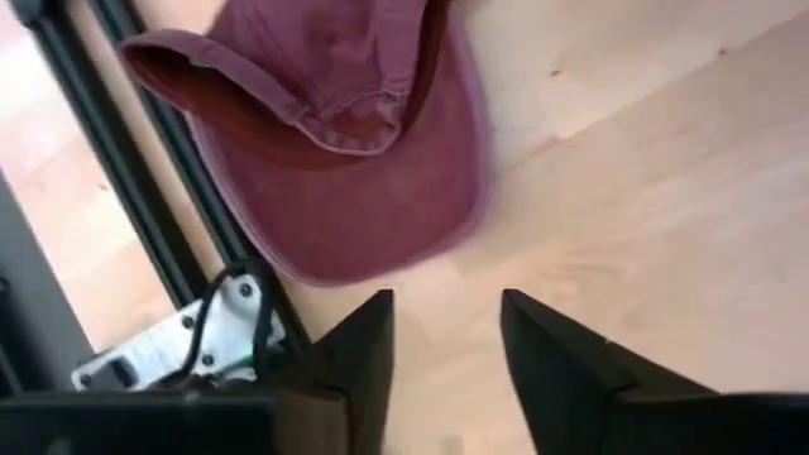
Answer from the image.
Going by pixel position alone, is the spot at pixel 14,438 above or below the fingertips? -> below
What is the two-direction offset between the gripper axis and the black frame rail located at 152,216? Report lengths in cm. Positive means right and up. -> (-19.1, -3.2)
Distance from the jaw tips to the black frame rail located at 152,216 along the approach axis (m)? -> 0.175
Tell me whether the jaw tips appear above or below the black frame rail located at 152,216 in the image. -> below
